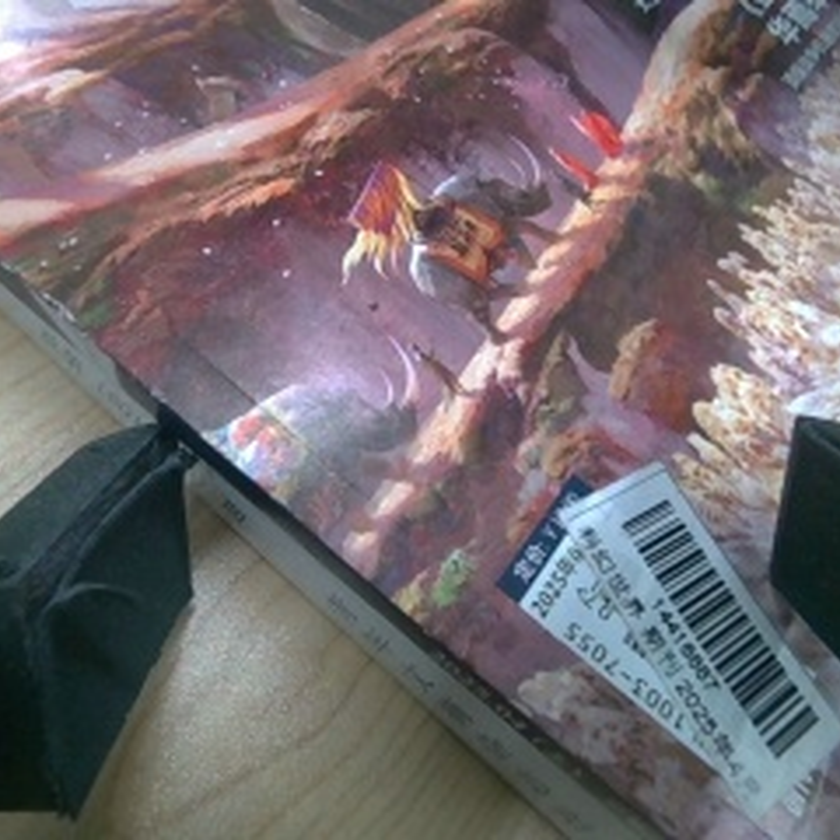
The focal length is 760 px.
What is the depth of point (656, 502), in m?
0.094
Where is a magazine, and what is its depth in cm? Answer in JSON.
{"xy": [446, 264], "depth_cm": 10.1}
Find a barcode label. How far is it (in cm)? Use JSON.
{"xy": [687, 631], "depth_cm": 8.7}
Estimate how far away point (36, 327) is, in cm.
10.6
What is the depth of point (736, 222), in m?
0.129
